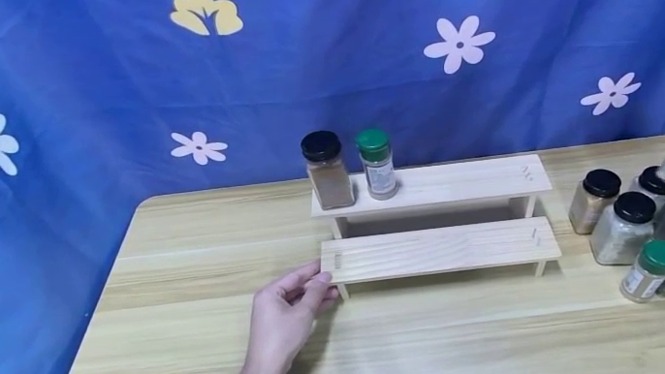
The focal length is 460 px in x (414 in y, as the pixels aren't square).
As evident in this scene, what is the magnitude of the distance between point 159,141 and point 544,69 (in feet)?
1.820

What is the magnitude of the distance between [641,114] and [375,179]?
475 millimetres

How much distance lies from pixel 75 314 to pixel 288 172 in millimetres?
338

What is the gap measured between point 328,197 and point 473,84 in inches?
10.31

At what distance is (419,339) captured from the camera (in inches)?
21.42

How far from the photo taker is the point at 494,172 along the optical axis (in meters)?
0.560

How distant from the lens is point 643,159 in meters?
0.674

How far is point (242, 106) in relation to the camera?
618 millimetres

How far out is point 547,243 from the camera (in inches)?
21.57

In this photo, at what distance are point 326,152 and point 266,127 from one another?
17.9 cm

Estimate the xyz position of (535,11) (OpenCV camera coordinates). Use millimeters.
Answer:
(239, -232, 507)

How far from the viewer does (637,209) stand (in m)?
0.498

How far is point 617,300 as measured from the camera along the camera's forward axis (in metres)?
0.529

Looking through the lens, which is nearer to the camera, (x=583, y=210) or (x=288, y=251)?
(x=583, y=210)

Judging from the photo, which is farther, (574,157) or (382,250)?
(574,157)

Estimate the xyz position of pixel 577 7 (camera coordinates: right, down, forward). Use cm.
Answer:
(29.4, -24.1, 50.8)

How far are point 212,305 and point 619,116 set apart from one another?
67.6cm

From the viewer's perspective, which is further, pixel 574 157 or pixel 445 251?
pixel 574 157

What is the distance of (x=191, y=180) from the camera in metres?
0.770

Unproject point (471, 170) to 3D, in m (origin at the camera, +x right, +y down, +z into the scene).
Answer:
(0.180, -0.023, 0.573)

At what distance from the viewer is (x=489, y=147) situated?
0.727 metres
